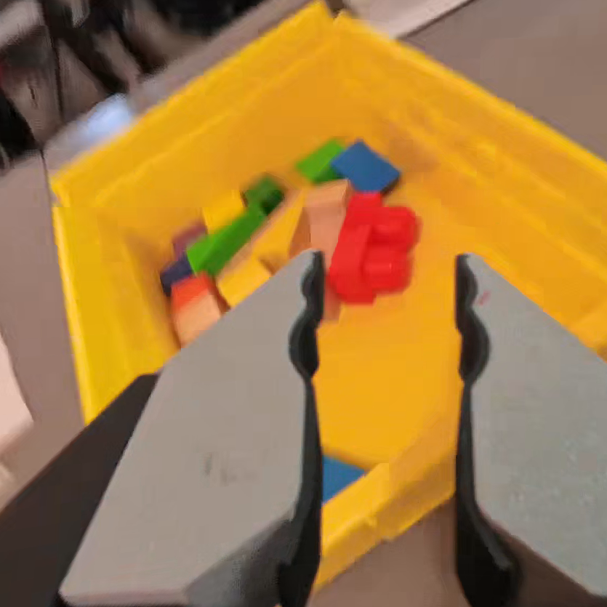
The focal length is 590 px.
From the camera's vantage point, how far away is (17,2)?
79.8 centimetres

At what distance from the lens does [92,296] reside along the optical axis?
0.32 m

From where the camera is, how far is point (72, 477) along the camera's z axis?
0.269ft

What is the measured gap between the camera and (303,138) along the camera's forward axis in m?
0.43

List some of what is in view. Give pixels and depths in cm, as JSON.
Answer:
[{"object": "red studded block", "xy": [371, 247], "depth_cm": 34.4}, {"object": "yellow plastic bin", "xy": [525, 156], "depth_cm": 24.1}]

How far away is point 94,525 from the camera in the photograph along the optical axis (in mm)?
75

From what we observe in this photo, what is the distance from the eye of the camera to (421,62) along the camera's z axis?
29.2cm

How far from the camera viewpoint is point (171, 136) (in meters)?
0.41
